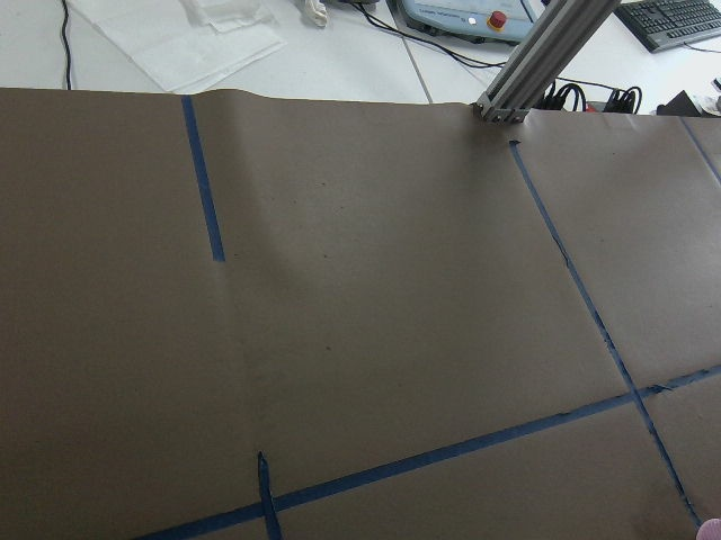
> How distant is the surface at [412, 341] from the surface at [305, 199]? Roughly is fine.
~7 in.
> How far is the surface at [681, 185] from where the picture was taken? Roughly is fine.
~31 in.
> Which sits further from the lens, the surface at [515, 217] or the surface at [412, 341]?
The surface at [515, 217].
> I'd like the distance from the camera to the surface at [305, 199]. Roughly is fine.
~21 in.
